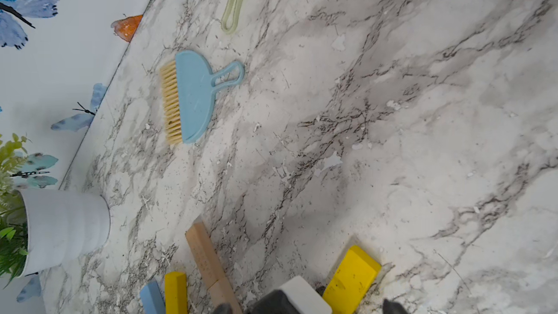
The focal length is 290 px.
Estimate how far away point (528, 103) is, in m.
0.200
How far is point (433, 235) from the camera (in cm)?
23.2
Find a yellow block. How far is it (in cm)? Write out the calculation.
Location: (356, 273)
Endpoints: (327, 286), (358, 305)
Apparent size = sqrt((358 - 327)**2 + (305 - 286)**2) = 36 px
Real size ~ 3.0 cm
Depth = focal length * real size / apparent size = 290 * 3.0 / 36 = 24.2 cm
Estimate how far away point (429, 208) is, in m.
0.233
